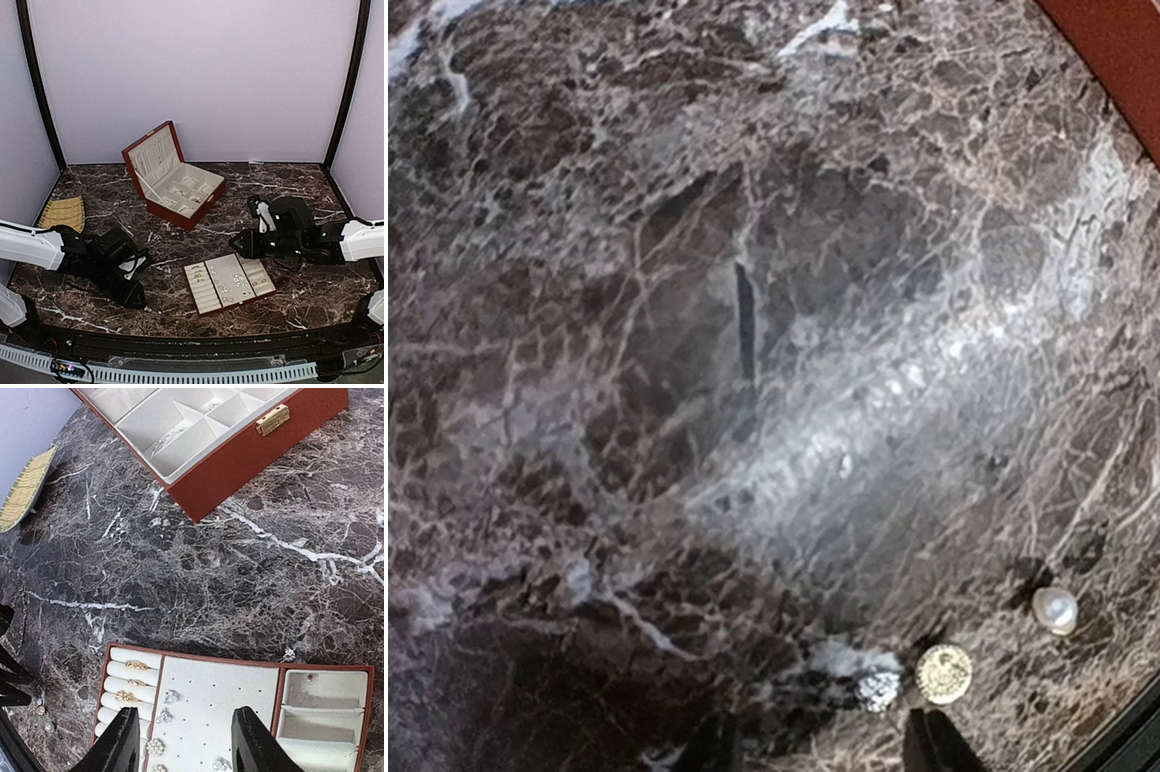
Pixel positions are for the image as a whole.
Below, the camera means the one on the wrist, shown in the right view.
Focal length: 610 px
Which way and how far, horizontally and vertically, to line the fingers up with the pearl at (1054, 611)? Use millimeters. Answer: 47 millimetres to the right and 6 millimetres up.
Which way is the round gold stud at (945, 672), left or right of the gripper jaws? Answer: I'd say right.
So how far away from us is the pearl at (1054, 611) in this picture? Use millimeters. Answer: Looks like 112 millimetres.
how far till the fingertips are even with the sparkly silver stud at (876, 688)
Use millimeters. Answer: Around 15 millimetres forward.
